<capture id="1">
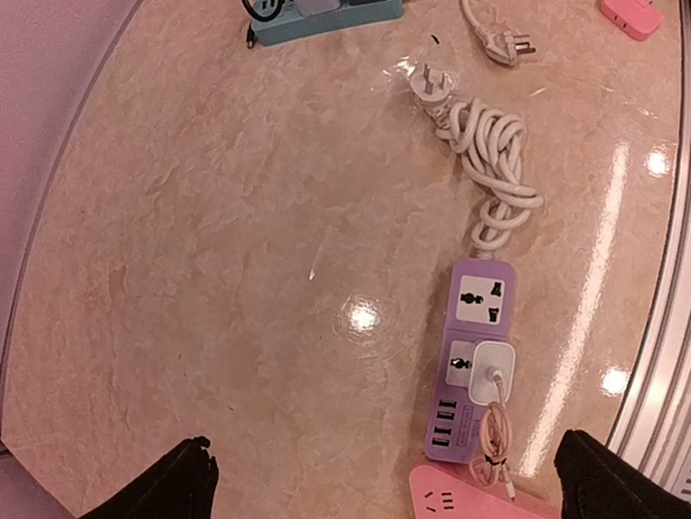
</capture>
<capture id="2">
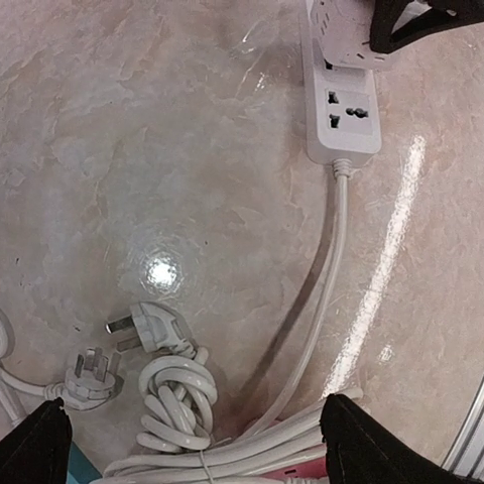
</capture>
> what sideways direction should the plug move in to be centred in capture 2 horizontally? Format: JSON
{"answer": "right"}
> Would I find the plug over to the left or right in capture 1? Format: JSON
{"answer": "right"}
